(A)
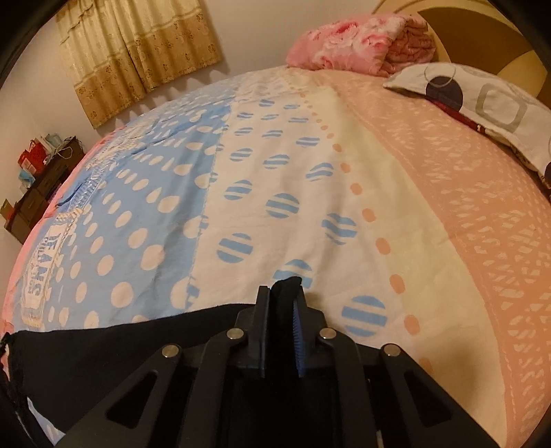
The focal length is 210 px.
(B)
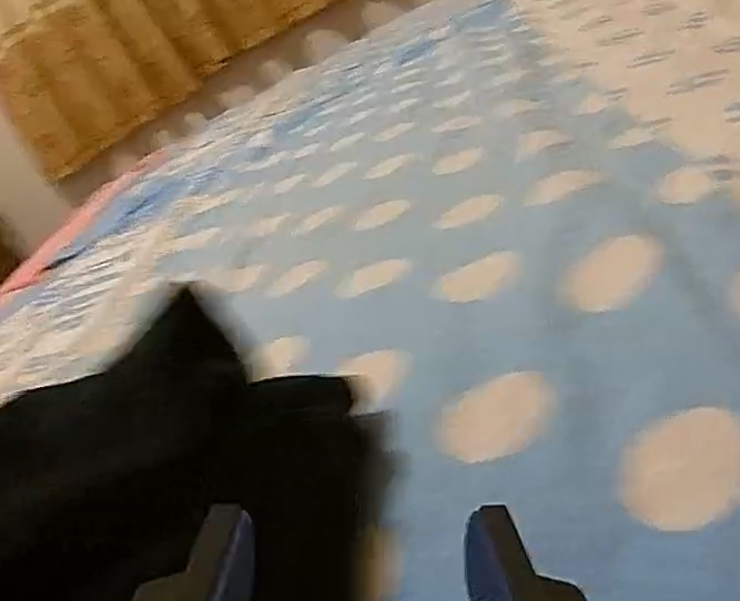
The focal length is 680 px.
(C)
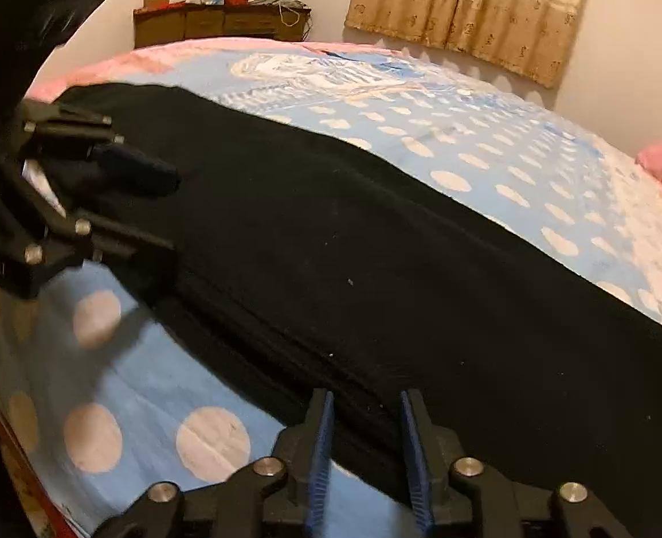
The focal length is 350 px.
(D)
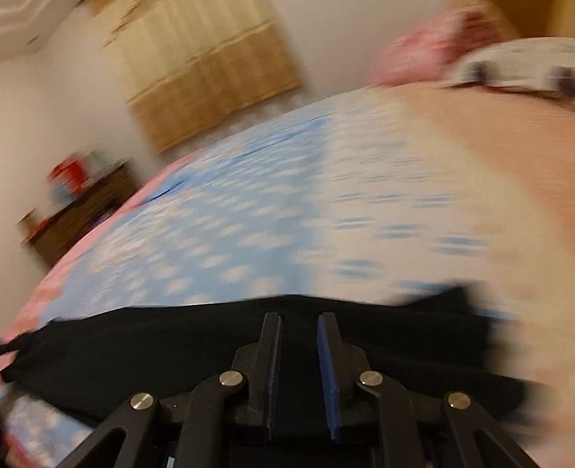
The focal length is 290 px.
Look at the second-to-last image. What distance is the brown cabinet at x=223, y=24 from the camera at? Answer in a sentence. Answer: Looking through the camera, the brown cabinet at x=223, y=24 is about 171.6 cm away.
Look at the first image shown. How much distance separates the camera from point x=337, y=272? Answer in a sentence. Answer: From the look of it, point x=337, y=272 is 14.2 cm from the camera.
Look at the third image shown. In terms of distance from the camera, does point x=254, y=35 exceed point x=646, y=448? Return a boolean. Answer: True
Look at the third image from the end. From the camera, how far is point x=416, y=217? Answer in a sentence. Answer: From the look of it, point x=416, y=217 is 32.7 cm from the camera.
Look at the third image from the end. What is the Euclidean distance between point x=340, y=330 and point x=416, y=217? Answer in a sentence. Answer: Measured in 3D, the distance from point x=340, y=330 to point x=416, y=217 is 8.6 cm.
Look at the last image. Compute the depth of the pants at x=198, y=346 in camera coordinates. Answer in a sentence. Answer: Measured from the camera, the pants at x=198, y=346 are 23.5 cm away.
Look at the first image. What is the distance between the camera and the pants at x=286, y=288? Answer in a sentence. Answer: The picture puts the pants at x=286, y=288 at a depth of 12.9 cm.
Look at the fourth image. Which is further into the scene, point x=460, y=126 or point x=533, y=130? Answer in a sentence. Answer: Between point x=460, y=126 and point x=533, y=130, the one lying at greater depth is point x=460, y=126.
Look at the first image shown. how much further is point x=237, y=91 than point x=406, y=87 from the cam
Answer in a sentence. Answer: Along the viewing axis, point x=237, y=91 lies beyond point x=406, y=87 by 23.4 cm.
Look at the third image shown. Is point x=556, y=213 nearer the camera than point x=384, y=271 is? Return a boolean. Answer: False
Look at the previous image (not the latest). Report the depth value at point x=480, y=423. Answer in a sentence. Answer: In camera coordinates, point x=480, y=423 has a depth of 10.9 cm.
